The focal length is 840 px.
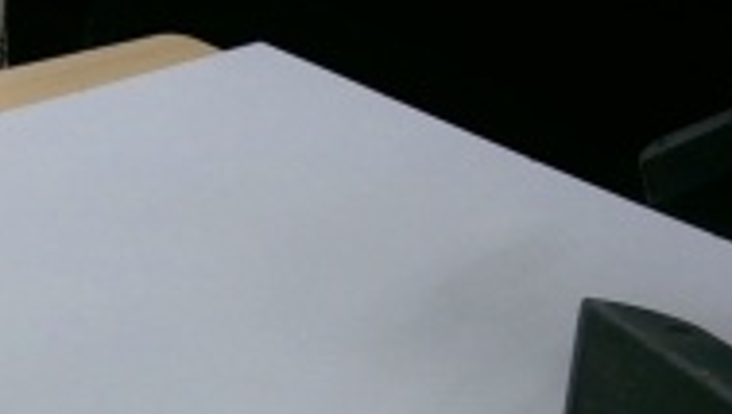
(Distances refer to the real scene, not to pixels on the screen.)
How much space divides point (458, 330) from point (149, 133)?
23.8 centimetres

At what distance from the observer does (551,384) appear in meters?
0.404

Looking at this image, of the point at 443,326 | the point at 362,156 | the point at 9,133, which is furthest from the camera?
the point at 362,156

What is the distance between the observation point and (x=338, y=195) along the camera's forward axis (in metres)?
0.518

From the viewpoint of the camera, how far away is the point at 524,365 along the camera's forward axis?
16.25 inches

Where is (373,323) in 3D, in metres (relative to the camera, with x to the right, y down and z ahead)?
(0.003, 0.056, 0.411)

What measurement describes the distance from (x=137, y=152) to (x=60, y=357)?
197 millimetres

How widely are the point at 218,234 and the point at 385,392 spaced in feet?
0.445

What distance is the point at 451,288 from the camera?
456 millimetres

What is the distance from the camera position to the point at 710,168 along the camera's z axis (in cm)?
36.5

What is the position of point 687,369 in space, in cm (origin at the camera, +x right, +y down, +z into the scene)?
(3.1, 1.6, 8.9)

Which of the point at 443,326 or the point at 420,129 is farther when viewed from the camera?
the point at 420,129

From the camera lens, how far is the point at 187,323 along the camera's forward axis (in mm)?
374

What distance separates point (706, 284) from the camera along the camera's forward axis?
526 millimetres

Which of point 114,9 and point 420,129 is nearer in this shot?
point 420,129

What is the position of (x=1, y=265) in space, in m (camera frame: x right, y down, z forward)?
(-0.172, 0.026, 0.375)

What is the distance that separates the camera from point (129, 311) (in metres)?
0.370

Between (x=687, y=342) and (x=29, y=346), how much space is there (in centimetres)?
29.8

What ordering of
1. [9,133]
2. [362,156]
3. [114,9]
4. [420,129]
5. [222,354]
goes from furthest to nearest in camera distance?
[114,9] → [420,129] → [362,156] → [9,133] → [222,354]

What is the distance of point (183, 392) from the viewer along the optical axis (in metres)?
0.334

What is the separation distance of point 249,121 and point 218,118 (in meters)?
0.022

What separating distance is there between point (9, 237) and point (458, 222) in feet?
0.862
